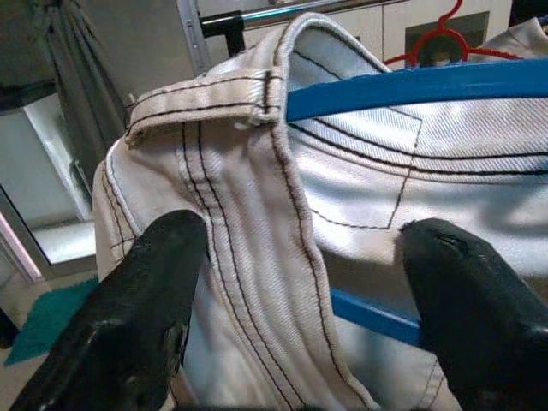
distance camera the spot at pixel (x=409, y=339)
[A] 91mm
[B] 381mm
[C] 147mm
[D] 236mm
[A]
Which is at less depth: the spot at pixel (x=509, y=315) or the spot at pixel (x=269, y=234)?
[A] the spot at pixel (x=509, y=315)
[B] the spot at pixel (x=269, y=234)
[A]
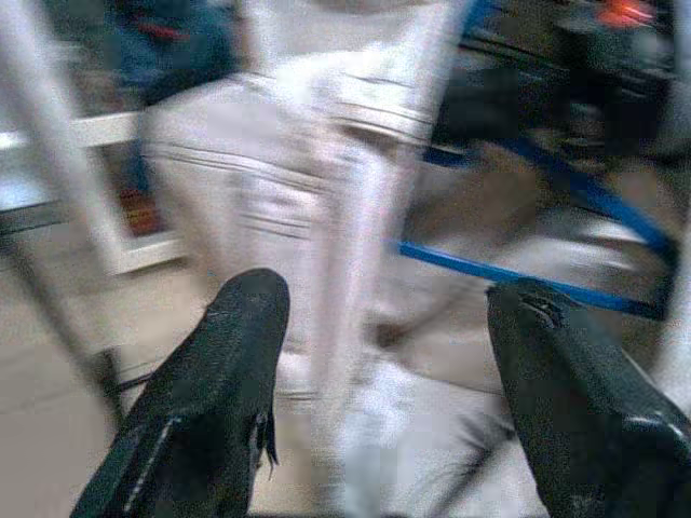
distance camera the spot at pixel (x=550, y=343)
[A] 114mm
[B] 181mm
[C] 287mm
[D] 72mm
[D]
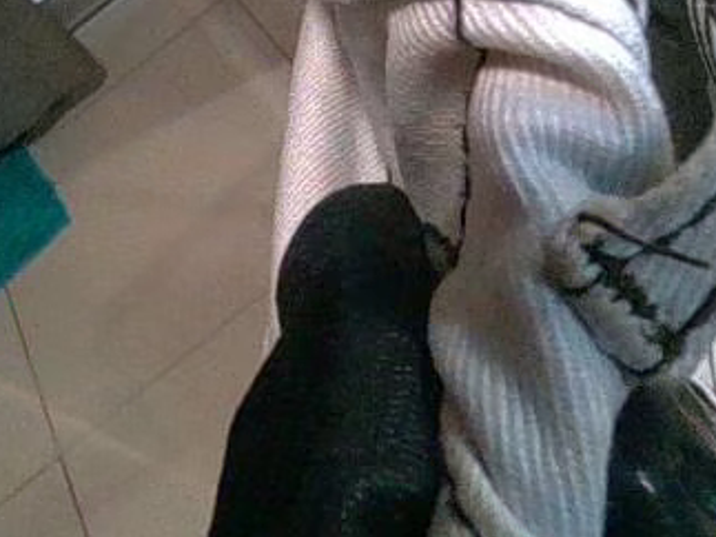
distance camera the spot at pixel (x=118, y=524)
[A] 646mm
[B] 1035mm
[B]
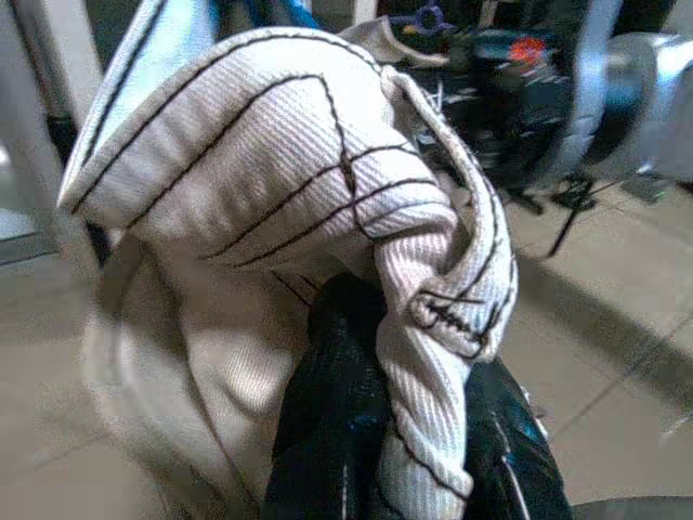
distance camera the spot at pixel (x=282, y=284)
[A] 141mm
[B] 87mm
[B]
